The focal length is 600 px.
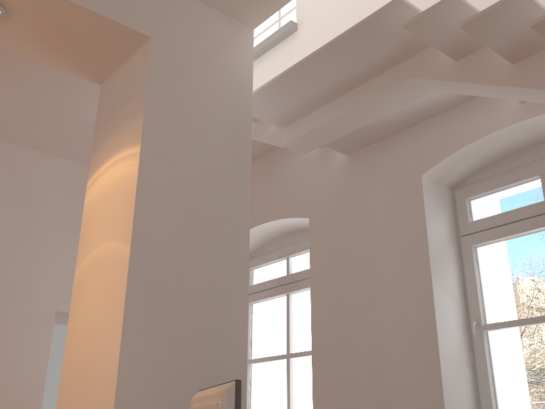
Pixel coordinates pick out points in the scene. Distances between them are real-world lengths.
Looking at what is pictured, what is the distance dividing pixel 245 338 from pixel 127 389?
27.3 inches

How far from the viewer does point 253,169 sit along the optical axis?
18.4ft

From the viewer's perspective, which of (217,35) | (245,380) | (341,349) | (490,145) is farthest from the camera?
(341,349)

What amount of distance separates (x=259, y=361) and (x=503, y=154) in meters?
2.81

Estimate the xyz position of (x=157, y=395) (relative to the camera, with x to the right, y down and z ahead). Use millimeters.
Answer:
(-509, 847, 2700)

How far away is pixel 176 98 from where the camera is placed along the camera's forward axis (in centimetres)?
323

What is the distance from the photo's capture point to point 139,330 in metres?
2.73

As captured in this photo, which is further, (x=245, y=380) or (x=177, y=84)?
(x=177, y=84)

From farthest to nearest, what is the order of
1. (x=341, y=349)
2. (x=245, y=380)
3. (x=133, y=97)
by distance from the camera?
1. (x=341, y=349)
2. (x=133, y=97)
3. (x=245, y=380)

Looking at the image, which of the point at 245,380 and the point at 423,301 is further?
the point at 423,301

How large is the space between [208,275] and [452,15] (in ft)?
5.69

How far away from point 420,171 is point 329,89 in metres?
0.87

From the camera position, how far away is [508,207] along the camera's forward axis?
5826 mm

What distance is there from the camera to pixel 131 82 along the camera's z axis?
331cm

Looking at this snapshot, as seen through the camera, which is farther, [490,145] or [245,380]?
[490,145]

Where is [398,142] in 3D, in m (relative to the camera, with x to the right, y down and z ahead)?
(0.90, -0.44, 4.28)

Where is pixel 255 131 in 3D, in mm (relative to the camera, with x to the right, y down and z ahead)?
(-130, -547, 4512)

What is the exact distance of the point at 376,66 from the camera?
3523mm

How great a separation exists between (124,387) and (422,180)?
7.79ft

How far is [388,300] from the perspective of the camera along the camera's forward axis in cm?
401

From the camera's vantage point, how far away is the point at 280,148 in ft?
17.6

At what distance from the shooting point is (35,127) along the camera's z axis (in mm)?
5032

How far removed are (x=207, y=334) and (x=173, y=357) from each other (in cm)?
22
